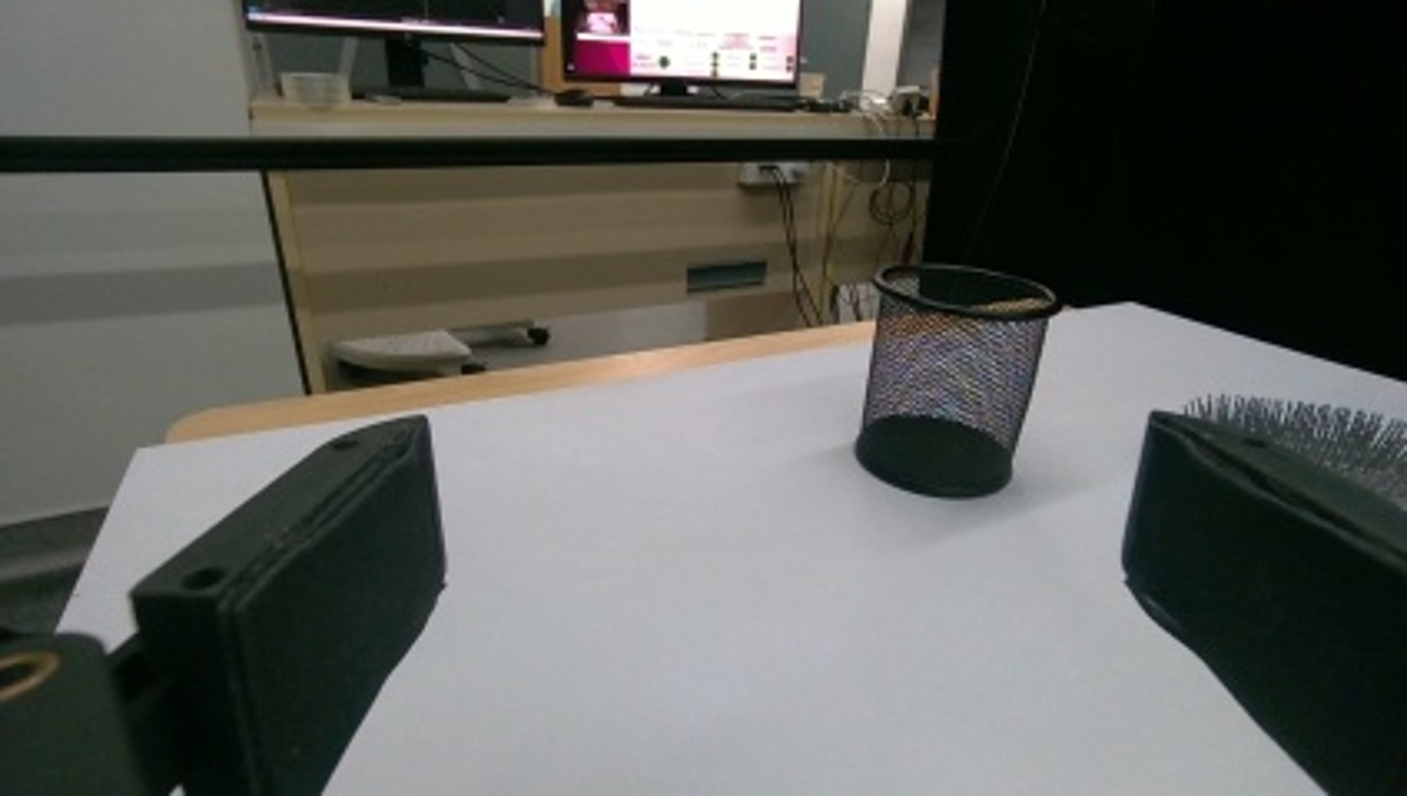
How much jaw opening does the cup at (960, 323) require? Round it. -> Just about 7 cm.
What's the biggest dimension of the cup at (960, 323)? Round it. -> It comes to about 13 cm.
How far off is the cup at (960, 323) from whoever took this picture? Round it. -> Roughly 32 cm from the viewpoint.
